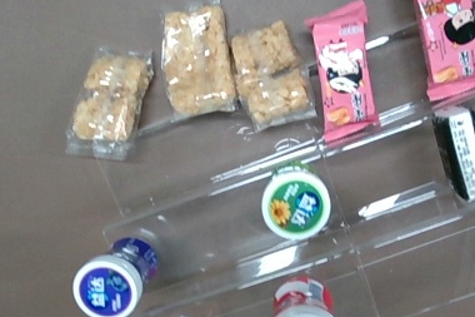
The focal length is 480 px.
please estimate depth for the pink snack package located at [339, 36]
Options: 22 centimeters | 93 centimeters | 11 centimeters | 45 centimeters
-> 45 centimeters
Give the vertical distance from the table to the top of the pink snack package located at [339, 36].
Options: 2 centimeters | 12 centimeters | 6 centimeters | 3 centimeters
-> 6 centimeters
